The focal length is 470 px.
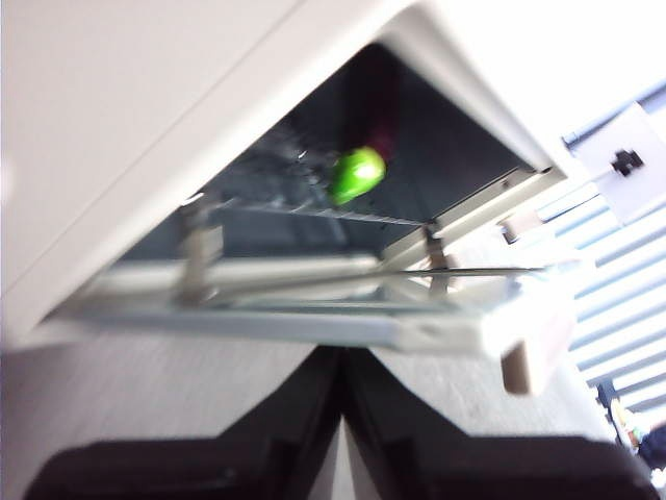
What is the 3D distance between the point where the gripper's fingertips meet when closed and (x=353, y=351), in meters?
0.010

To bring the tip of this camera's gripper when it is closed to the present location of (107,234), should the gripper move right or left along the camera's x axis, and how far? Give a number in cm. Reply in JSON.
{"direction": "left", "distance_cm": 6.7}

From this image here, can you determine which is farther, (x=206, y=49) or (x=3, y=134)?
(x=3, y=134)

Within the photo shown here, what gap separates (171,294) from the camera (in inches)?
7.59

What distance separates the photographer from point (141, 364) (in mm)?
240

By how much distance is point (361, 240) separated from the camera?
40.1 centimetres

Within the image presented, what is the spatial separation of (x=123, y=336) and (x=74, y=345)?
0.024m

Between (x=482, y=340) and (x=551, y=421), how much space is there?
66.9 centimetres

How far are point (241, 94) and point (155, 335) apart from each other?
182mm

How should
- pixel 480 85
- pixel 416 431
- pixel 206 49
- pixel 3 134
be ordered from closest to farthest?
1. pixel 416 431
2. pixel 206 49
3. pixel 3 134
4. pixel 480 85

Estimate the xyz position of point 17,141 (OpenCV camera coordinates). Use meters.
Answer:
(-0.088, -0.030, 0.129)

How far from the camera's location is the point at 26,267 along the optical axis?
0.144 m

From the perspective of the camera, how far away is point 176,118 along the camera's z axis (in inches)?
4.56

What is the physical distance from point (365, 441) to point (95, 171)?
9.8cm

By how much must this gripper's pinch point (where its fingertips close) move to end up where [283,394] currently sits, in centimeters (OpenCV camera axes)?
(-1.2, -0.1, -2.9)

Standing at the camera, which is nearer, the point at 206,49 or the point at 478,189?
the point at 206,49

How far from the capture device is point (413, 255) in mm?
405

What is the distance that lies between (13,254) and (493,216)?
309 millimetres

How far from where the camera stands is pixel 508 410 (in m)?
0.580

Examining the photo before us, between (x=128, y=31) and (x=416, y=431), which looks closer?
(x=416, y=431)

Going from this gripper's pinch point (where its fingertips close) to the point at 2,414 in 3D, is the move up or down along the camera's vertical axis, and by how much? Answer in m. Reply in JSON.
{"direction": "down", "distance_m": 0.034}

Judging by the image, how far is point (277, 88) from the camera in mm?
109

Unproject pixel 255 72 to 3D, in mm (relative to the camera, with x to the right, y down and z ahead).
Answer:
(-19, -40, 108)

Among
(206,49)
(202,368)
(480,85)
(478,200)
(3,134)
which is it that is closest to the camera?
(206,49)

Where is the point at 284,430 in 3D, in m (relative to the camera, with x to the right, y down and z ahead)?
(-0.010, 0.031, 0.080)

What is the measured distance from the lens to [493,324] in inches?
4.43

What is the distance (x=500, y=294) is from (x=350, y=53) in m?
0.081
